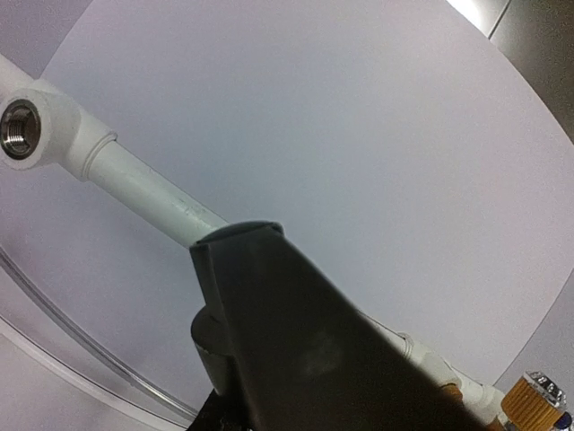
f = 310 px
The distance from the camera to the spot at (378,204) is 0.481 meters.
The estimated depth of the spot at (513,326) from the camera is 0.526 meters.
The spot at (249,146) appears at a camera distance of 0.463 meters.
